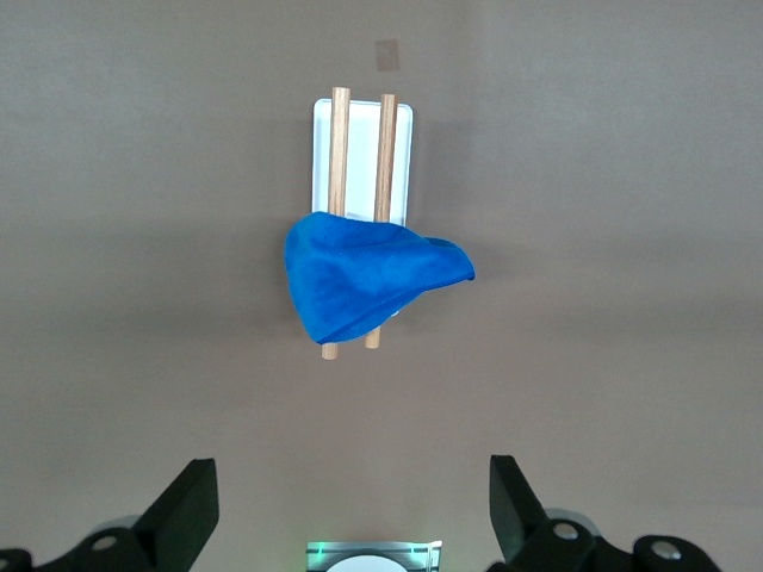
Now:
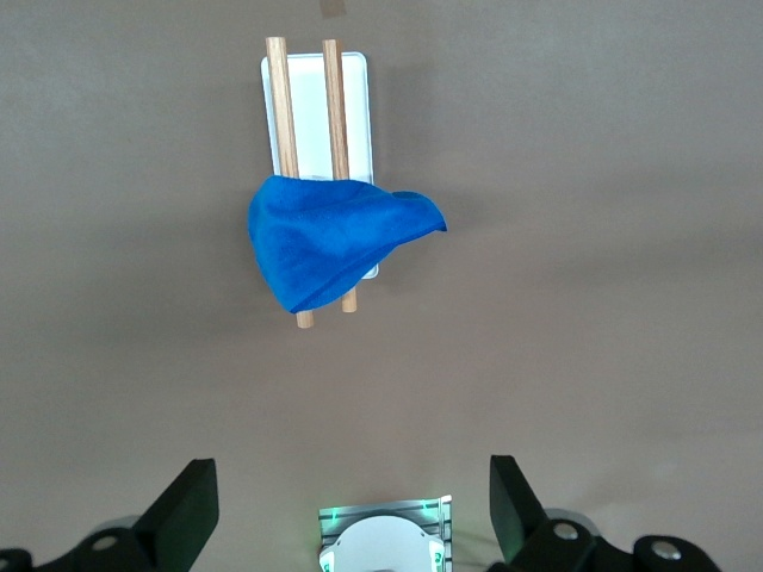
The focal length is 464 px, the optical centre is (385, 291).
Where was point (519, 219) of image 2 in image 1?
[538, 275]
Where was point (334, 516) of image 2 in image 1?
[320, 551]
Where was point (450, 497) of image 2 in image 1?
[440, 543]
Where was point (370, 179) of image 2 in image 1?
[402, 222]
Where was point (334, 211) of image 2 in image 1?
[374, 251]
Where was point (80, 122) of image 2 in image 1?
[135, 138]
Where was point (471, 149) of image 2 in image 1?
[500, 205]
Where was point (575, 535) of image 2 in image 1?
on the gripper
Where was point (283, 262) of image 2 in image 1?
[318, 294]
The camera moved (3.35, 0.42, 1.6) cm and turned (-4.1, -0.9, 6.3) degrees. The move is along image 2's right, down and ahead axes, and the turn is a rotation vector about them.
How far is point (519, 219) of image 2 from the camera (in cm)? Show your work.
Match in image 1: (538, 275)
Lens distortion: small
Corrected for the turn = (538, 275) rotated by (4.1, 0.9, -6.3) degrees = (543, 224)
Parallax in x = 543 - 519 = 24 px
Pixels from centre = 543 - 385 = 158 px
Depth = (focal length × move right - pixels from centre × move ahead) / parallax = (464 × 3.35 - 158 × 1.6) / 24 = (1554.4 - 252.8) / 24 = 1301.6 / 24 = 54.2 cm
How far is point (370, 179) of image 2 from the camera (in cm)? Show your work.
Match in image 1: (402, 222)
Lens distortion: small
Corrected for the turn = (402, 222) rotated by (4.1, 0.9, -6.3) degrees = (400, 186)
Parallax in x = 400 - 370 = 30 px
Pixels from centre = 400 - 385 = 15 px
Depth = (focal length × move right - pixels from centre × move ahead) / parallax = (464 × 3.35 - 15 × 1.6) / 30 = (1554.4 - 24) / 30 = 1530.4 / 30 = 51.0 cm
